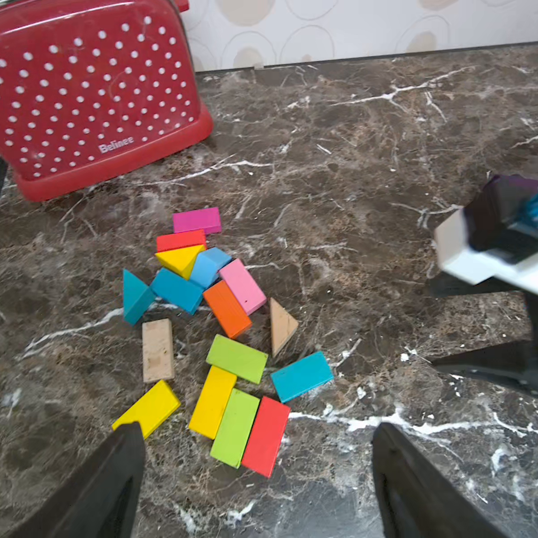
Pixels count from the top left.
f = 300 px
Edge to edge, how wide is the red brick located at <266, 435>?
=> Somewhere near 3.0 cm.
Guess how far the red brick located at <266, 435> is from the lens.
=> About 28.7 cm from the camera.
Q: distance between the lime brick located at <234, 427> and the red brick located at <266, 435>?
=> About 3.1 cm apart.
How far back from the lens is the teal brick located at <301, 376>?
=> 30.9 cm from the camera.
